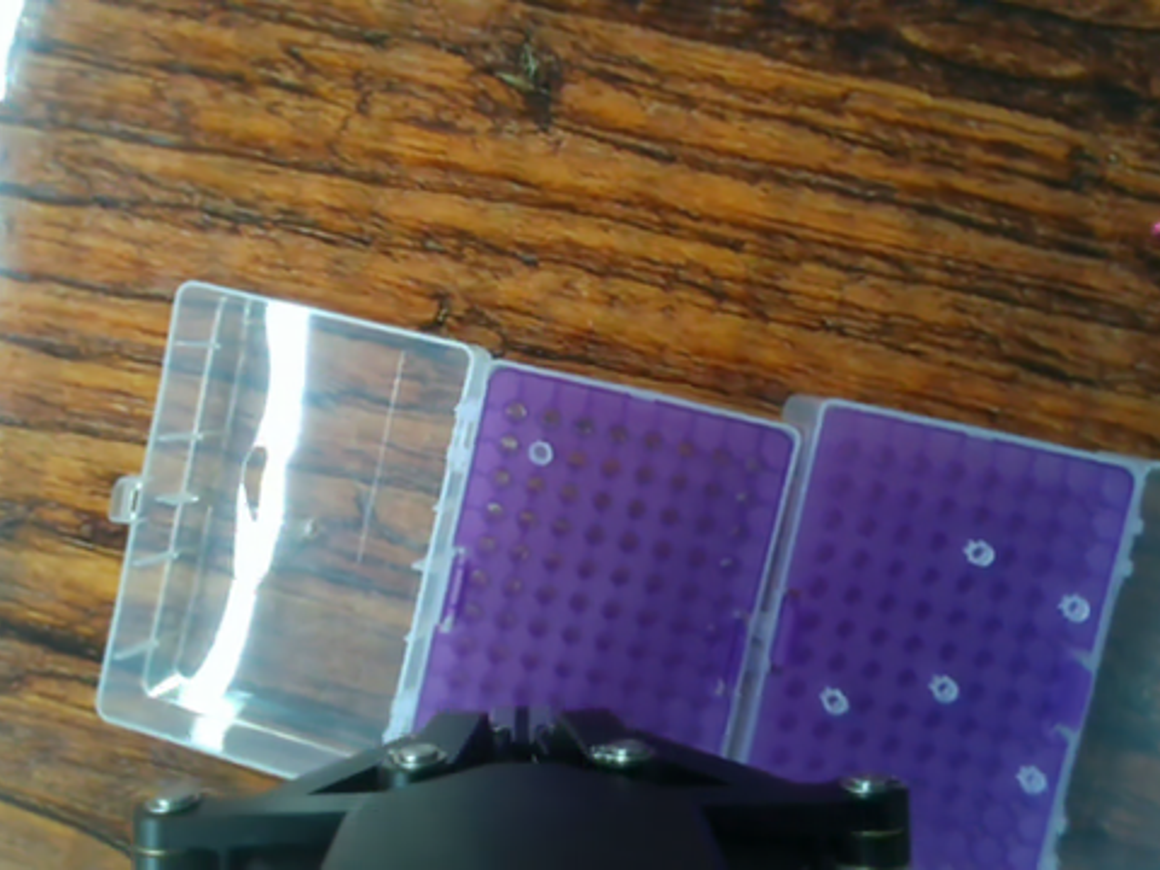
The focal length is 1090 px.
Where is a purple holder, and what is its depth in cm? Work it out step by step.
Pixel: (958, 566)
Edge pixels: (782, 612), (1091, 681)
Size in pixels = sqrt((1091 - 782)^2 + (681 - 612)^2) = 317 px
Actual size ≈ 8.1 cm
Depth = focal length * actual size / size in pixels = 1090 * 8.1 / 317 = 27.9 cm
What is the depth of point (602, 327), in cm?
32.0
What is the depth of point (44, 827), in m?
0.333
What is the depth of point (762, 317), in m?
0.318
